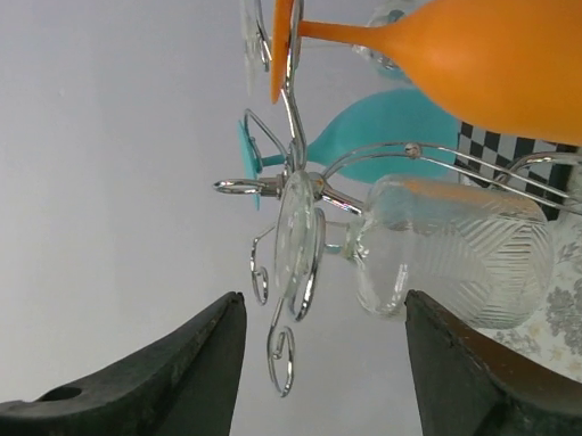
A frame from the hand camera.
Operator: What's the distance from my viewpoint to point (119, 340)? Tell me briefly.
Robot: The camera sees point (119, 340) at a depth of 76.6 cm.
Operator: how far is point (370, 36) from point (119, 340) in real life
Tell me briefly.
Robot: The distance of point (119, 340) from point (370, 36) is about 66.6 cm.
Operator: Point (530, 65) from point (126, 199), distance? Use a full sentence.
Robot: A string stretched from point (530, 65) to point (126, 199) would measure 64.6 cm.
Operator: Report the point-to-point distance between point (10, 190) and point (325, 376). Tell me briefly.
Robot: Between point (10, 190) and point (325, 376), the distance is 55.6 cm.
Operator: Point (10, 190) vs point (530, 65): is the first one nearer the camera? Write 1 for yes and 0 for no.
Robot: 0
Operator: closer to camera: point (328, 277) or point (370, 36)? Use a full sentence.
Robot: Of point (328, 277) and point (370, 36), the lower depth value goes to point (370, 36).
